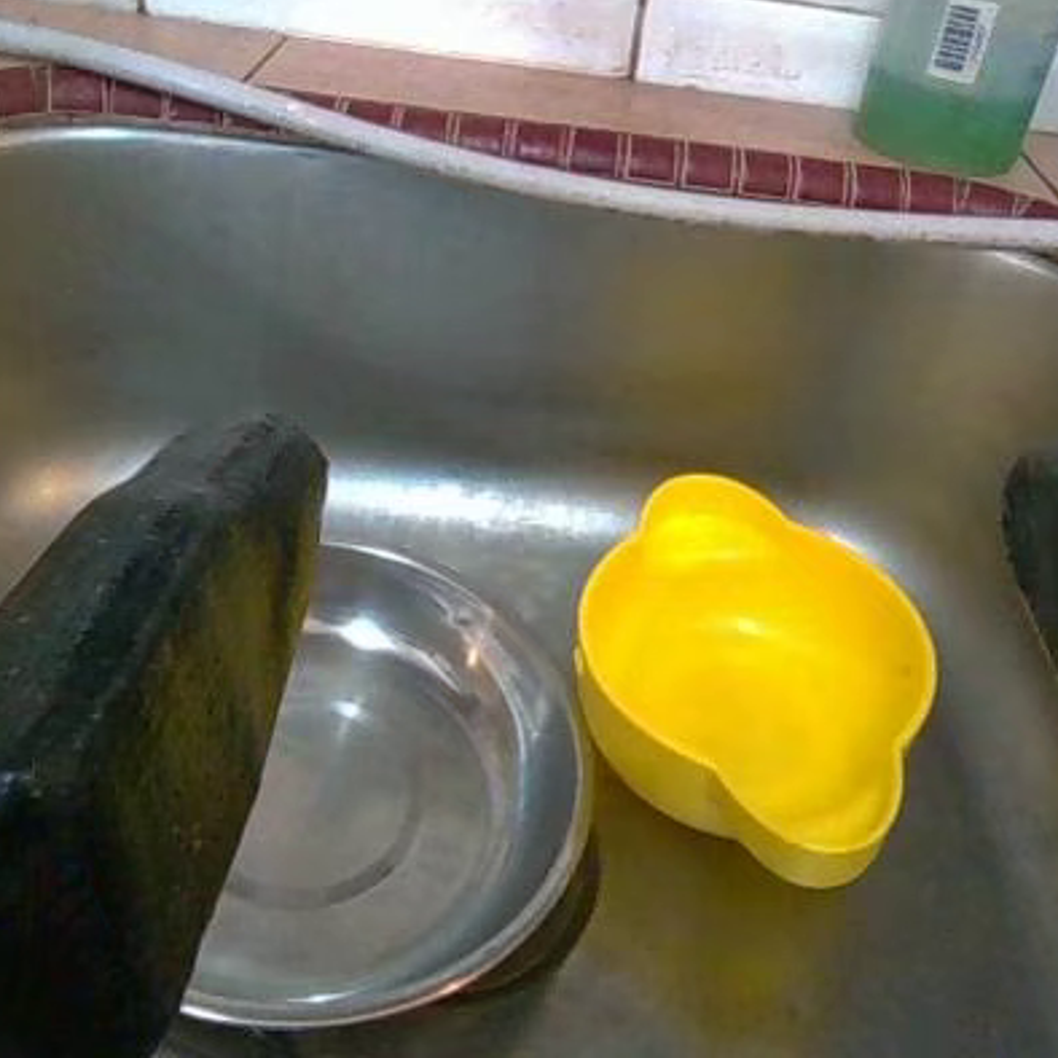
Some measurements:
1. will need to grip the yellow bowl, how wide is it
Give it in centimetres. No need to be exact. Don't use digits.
ten centimetres
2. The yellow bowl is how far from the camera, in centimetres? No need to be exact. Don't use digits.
thirty-four centimetres
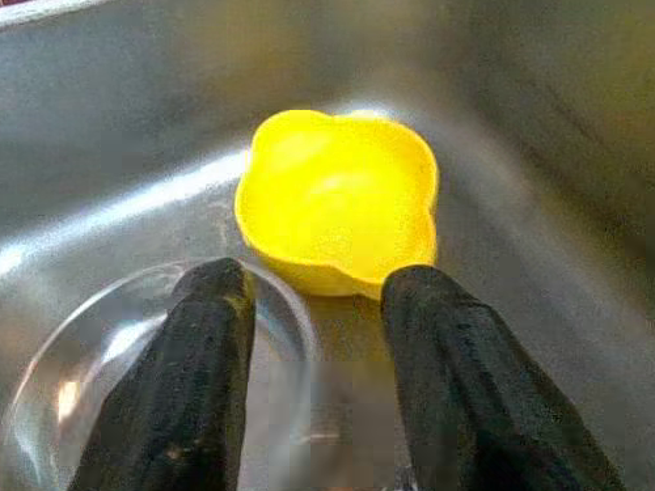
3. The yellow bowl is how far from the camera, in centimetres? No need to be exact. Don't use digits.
thirty centimetres
